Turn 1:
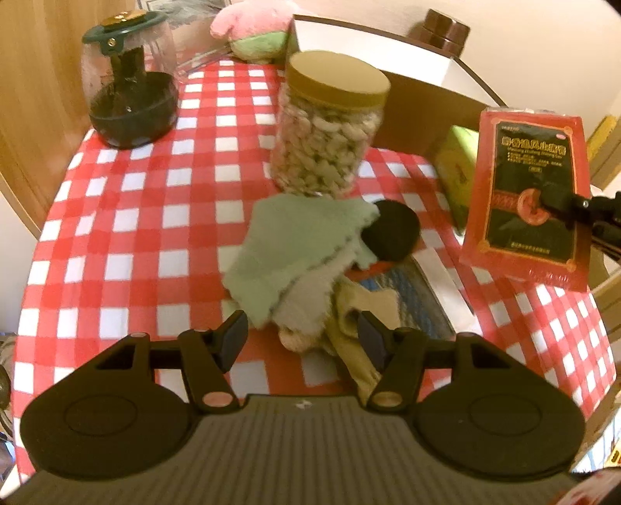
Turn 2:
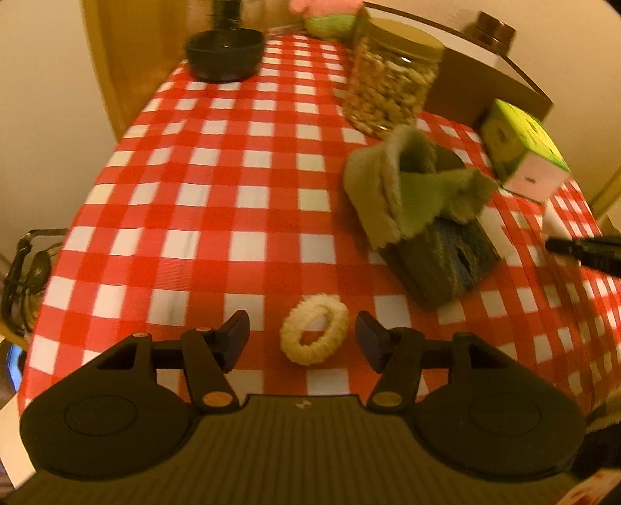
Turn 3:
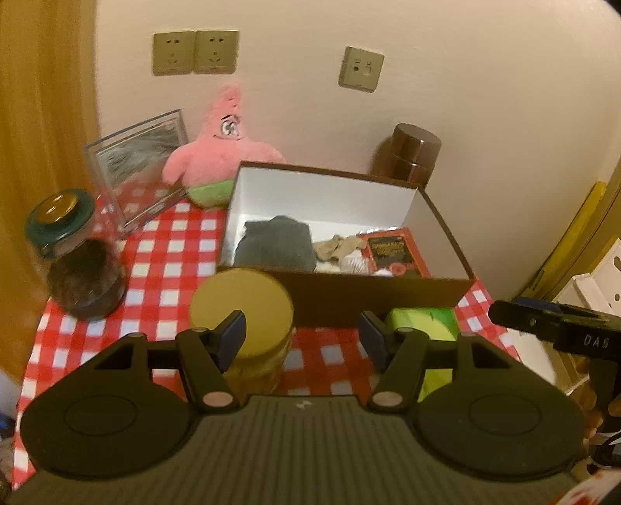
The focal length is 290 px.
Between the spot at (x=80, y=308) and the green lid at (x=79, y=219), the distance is 12.0 cm.
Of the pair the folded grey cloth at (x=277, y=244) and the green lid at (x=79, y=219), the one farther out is the folded grey cloth.
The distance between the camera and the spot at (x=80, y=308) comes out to 28.5 cm.
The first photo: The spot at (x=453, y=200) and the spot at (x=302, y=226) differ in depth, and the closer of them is the spot at (x=302, y=226).
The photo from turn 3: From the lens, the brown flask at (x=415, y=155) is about 54.3 cm away.
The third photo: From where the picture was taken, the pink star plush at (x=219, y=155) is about 47.2 cm away.
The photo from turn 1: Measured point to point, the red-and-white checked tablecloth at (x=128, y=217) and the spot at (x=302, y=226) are 18.2 cm apart.
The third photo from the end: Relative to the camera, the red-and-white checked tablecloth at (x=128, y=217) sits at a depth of 26.0 cm.
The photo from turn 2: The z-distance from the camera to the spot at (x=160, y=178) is 25.8 cm.
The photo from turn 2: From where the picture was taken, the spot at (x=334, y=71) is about 43.4 cm away.
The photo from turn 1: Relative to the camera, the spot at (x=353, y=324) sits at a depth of 19.4 cm.
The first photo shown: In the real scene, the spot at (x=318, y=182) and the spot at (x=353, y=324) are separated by 15.3 cm, point to point.
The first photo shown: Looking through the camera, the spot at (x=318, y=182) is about 28.9 cm away.
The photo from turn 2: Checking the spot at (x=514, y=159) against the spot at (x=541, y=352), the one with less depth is the spot at (x=541, y=352).
